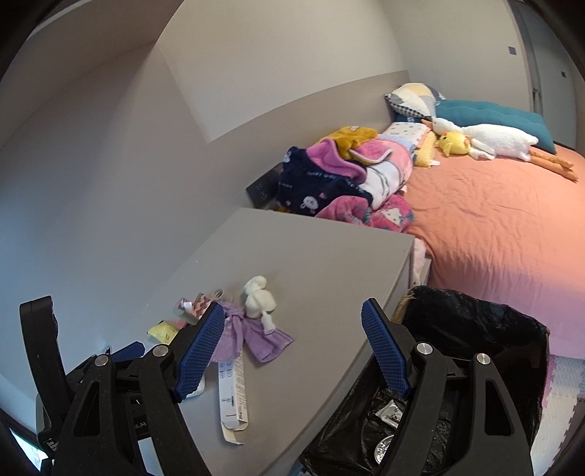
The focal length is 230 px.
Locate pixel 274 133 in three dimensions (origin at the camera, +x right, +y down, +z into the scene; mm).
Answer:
(-65, -379, 691)

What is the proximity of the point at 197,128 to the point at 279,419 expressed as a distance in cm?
64.2

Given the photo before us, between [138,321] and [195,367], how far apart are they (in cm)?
50.9

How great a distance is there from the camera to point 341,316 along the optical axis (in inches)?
11.43

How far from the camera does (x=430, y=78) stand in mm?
1625

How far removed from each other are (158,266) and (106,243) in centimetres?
15.9

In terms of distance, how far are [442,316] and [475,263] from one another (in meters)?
0.383

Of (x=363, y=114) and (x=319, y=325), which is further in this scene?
(x=363, y=114)

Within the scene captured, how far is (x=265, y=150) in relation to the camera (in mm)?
683

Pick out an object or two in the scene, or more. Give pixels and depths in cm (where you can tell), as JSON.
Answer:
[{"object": "bin", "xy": [475, 330], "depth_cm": 29.5}, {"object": "bag", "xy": [256, 335], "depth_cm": 29.8}, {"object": "bench", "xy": [310, 263], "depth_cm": 38.7}, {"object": "tissue wad", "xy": [257, 294], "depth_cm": 33.7}, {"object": "bed", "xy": [493, 219]}, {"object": "flat carton", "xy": [232, 387], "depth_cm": 23.0}]

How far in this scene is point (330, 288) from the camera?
0.332m

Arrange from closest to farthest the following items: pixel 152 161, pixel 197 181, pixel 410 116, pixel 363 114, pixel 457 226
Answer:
pixel 152 161
pixel 197 181
pixel 457 226
pixel 363 114
pixel 410 116

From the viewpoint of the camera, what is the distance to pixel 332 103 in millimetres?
877

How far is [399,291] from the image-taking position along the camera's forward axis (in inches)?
13.16

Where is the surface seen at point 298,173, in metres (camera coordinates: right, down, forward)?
(0.014, -0.208, 0.623)

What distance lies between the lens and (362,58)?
3.301ft

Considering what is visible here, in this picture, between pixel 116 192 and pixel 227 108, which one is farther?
pixel 227 108

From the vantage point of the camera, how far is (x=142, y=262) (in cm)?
47.1
